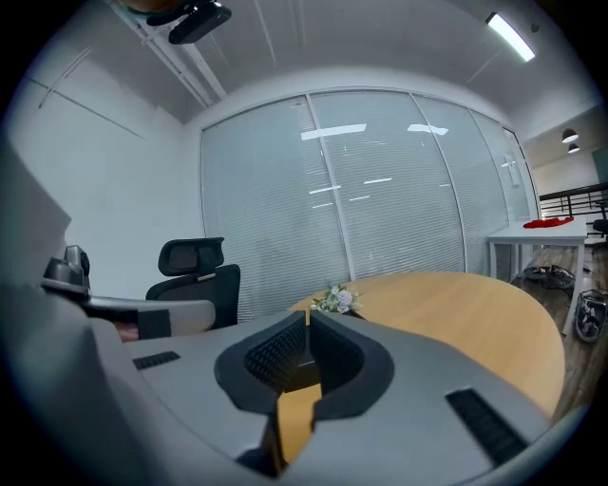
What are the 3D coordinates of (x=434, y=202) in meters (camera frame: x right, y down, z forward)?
(1.004, -0.309, 0.882)

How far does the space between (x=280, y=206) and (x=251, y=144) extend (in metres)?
0.597

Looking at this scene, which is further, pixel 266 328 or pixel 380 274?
pixel 380 274

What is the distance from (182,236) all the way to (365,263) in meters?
1.461

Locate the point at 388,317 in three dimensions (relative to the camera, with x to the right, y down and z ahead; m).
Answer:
(0.275, 0.253, 0.411)

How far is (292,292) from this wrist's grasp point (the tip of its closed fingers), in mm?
911

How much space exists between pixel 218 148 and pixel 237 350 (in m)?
1.477

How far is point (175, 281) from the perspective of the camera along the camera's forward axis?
16.88 inches

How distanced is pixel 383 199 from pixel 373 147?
1.384 ft

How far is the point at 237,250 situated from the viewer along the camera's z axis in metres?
0.997

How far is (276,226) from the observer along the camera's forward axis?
3.190 feet

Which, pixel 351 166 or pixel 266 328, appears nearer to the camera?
pixel 266 328

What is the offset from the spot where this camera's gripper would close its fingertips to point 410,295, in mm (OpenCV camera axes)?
(442, 169, 393)

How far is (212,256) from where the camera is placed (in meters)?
0.572

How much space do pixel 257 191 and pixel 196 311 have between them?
40.50 inches

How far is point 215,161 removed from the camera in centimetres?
101.2

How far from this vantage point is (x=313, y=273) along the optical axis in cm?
95.2

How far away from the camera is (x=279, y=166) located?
38.20 inches

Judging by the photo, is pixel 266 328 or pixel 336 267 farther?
pixel 336 267

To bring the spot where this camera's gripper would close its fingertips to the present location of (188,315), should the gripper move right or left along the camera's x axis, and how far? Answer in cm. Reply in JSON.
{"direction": "left", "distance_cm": 7.3}

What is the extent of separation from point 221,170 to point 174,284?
0.966 metres

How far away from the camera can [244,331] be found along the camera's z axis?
0.223ft

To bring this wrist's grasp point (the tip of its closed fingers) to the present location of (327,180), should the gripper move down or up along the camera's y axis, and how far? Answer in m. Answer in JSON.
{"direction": "up", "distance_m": 0.477}

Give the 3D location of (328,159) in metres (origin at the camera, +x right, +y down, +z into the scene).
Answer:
(0.159, -0.587, 0.939)

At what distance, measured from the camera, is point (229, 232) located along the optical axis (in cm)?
100.2
